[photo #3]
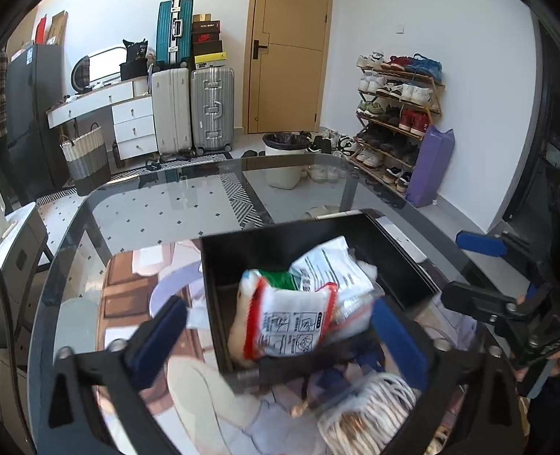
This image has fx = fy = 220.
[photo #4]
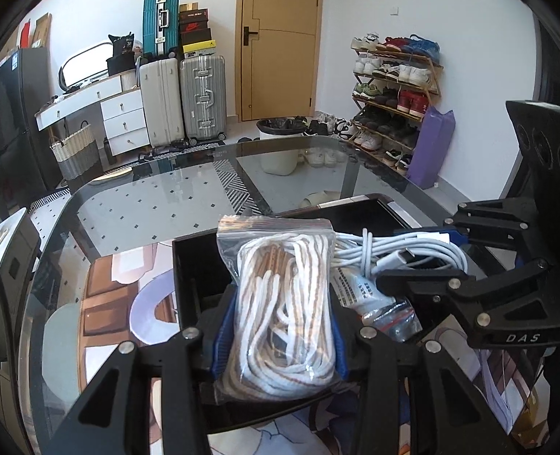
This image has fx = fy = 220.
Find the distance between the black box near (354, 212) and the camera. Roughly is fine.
It's 18 cm away.

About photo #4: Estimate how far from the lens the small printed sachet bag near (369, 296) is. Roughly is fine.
Approximately 12 cm.

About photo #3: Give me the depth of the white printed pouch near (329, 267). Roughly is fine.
Depth: 19 cm.

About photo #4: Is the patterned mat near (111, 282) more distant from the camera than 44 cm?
no

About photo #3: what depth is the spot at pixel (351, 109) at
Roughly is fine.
Depth: 196 cm.

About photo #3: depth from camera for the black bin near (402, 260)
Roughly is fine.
Close to 18 cm.

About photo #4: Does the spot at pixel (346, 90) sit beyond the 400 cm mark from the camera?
no

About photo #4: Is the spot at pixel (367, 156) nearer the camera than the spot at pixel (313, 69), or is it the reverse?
The spot at pixel (367, 156) is the nearer one.

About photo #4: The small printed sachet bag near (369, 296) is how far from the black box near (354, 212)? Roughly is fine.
Approximately 8 cm.

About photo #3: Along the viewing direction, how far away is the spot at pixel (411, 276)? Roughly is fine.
17 cm from the camera.

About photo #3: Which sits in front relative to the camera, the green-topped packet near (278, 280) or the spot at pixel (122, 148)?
Closer: the green-topped packet near (278, 280)

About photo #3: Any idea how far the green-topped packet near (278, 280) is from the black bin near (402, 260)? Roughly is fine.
Roughly 12 cm.

